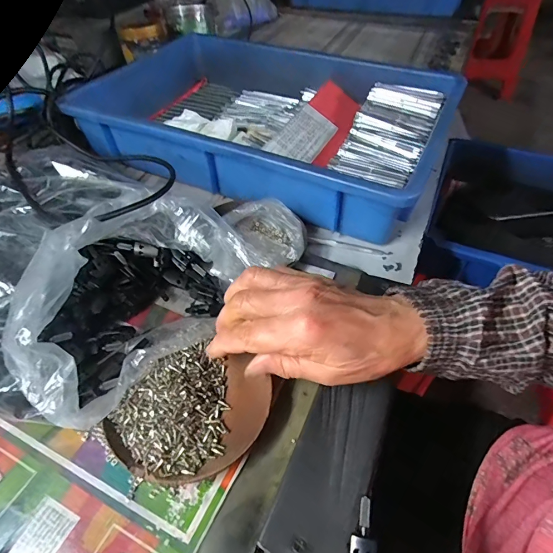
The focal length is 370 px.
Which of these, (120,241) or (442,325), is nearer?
(442,325)

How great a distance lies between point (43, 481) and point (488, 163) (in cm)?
73.0

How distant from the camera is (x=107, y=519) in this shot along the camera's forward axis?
22.9 cm

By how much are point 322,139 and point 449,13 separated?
0.757 meters

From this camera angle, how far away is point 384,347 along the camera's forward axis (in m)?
0.234

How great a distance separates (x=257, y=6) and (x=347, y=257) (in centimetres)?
80.9

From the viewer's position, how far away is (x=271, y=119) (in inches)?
21.63

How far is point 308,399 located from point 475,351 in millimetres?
119

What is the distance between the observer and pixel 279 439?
262 millimetres

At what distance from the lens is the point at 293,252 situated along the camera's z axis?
0.336m

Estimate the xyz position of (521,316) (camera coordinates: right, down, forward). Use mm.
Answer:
(174, 28, 265)

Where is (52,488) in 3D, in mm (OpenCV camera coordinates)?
(-144, 136, 241)

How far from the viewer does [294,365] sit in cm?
24.6

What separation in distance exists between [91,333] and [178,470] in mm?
137

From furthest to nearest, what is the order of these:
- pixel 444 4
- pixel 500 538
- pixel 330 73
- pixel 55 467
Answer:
1. pixel 444 4
2. pixel 330 73
3. pixel 500 538
4. pixel 55 467

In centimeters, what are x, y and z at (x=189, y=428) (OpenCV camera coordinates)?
(-5.8, 10.0, 24.8)

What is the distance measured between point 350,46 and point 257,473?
920 millimetres

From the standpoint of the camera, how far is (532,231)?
0.592m

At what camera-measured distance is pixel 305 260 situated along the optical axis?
1.237 feet

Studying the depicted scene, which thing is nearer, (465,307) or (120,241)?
(465,307)

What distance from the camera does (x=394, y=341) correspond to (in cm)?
23.8

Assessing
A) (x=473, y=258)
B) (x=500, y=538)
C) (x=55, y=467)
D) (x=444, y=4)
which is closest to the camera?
(x=55, y=467)

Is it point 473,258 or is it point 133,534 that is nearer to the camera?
point 133,534
